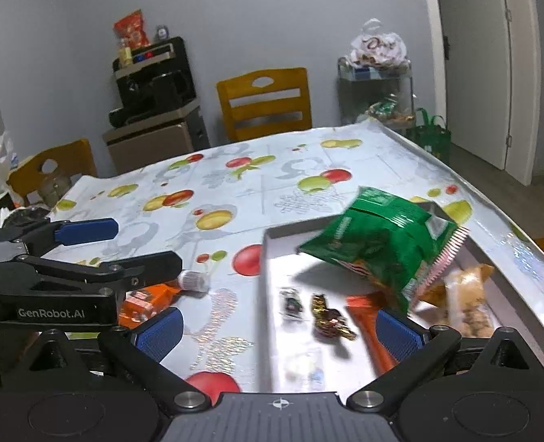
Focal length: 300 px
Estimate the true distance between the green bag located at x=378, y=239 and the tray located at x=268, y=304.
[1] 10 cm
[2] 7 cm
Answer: [1]
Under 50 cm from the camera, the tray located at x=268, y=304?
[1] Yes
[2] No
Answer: [1]
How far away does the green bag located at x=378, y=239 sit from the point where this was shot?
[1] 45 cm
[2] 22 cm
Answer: [2]
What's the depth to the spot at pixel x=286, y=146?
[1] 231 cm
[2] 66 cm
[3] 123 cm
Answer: [2]
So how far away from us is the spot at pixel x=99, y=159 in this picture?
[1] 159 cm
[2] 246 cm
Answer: [1]
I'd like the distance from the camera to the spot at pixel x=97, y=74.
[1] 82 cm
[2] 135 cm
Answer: [2]
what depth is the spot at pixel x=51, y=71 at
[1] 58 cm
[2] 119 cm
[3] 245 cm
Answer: [2]
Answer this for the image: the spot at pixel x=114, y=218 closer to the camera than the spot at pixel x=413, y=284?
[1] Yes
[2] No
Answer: [2]
